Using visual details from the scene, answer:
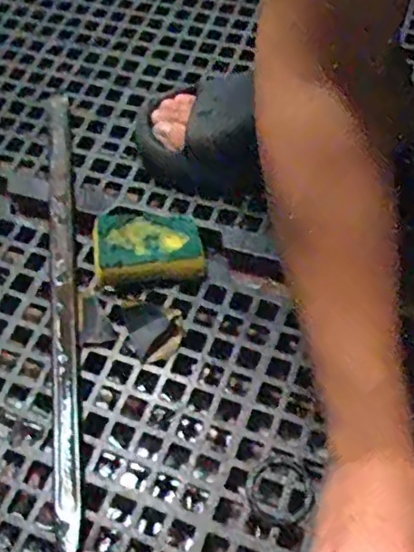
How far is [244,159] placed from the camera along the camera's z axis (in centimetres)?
60.6

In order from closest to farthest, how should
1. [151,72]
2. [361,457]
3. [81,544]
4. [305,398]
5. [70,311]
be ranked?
1. [361,457]
2. [81,544]
3. [305,398]
4. [70,311]
5. [151,72]

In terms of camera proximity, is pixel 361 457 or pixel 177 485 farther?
pixel 177 485

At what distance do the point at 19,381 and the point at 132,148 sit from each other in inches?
10.77

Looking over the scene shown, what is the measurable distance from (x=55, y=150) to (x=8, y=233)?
110 mm

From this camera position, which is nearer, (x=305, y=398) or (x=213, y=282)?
(x=305, y=398)

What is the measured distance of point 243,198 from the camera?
1.982 ft

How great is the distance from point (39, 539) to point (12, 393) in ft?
0.40

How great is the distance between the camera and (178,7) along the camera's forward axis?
1.123ft

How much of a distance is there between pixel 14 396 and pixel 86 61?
415mm

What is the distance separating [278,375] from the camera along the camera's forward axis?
511mm

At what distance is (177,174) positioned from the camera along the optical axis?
622 mm

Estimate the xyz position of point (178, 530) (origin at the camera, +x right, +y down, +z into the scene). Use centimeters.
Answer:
(-2.2, 19.0, 45.0)

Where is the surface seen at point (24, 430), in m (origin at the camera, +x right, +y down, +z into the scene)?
(-0.151, 0.128, 0.500)

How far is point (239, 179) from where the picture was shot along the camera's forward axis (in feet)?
1.99

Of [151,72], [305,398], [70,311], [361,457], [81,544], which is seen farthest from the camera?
[151,72]

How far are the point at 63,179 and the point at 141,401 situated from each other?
0.26 metres

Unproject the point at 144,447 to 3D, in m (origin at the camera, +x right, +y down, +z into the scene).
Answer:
(-0.050, 0.138, 0.488)

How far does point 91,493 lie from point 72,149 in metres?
0.36

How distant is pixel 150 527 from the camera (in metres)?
0.45

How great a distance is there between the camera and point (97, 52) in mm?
736

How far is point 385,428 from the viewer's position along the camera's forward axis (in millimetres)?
382
